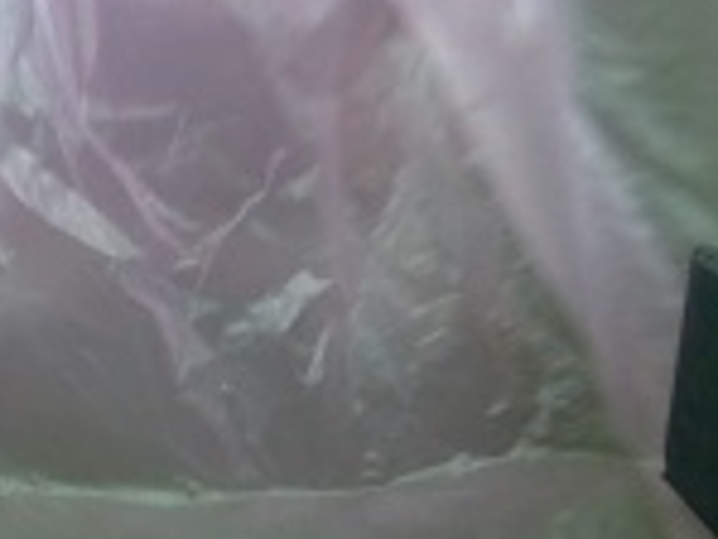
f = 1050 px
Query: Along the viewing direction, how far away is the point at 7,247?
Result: 9.5 in, roughly.
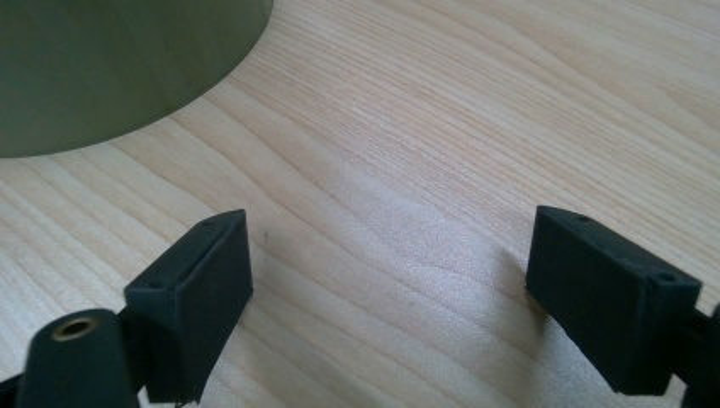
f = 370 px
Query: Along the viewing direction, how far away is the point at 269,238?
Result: 4.3 in, roughly.
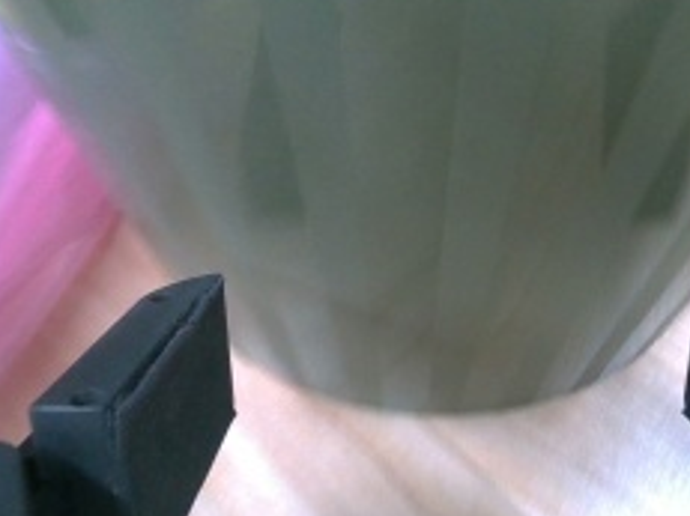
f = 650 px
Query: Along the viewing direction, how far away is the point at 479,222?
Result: 3.4 in, roughly.
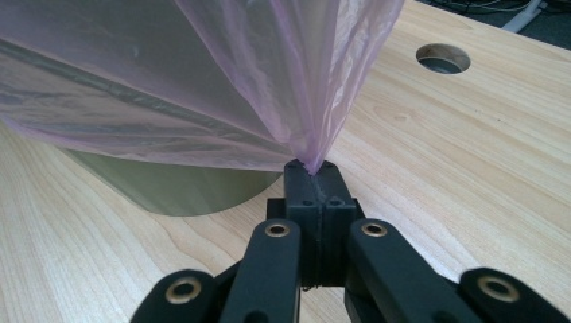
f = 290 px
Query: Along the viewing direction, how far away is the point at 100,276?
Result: 7.0 in, roughly.
